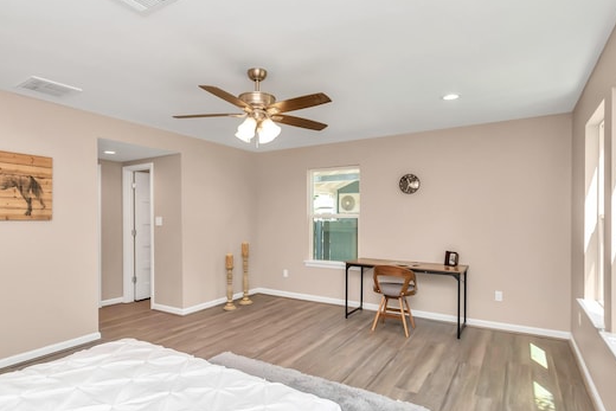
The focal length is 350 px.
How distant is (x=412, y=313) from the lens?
4759 mm

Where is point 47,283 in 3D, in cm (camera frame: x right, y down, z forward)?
(-258, 78, 328)

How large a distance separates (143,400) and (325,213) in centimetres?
443

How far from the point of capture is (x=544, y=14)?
2.18m

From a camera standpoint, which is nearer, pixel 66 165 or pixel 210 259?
pixel 66 165

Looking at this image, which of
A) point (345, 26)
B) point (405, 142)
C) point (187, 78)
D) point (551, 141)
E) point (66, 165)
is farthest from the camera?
point (405, 142)

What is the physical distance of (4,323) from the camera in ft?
9.70

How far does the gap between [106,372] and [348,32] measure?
7.81ft

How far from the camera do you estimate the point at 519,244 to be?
4.30 m

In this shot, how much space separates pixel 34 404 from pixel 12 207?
244 cm

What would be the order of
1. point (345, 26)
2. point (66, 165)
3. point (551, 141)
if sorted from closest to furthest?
point (345, 26), point (66, 165), point (551, 141)

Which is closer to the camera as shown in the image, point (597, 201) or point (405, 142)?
point (597, 201)

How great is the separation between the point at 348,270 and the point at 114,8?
4304mm

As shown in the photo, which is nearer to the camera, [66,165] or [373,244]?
[66,165]

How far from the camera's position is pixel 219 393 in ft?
4.95

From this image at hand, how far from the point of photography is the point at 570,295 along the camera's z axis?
13.2 feet

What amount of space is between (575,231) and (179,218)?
15.1 ft

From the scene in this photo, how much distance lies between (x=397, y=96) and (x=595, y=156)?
1726mm

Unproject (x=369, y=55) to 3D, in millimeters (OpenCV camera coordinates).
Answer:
(423, -1064, 2597)

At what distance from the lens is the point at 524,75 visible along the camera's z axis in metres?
3.05

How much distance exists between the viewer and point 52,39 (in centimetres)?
222

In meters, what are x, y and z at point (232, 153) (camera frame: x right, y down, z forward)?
(-1.23, -0.84, 5.66)

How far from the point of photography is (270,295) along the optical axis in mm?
5916
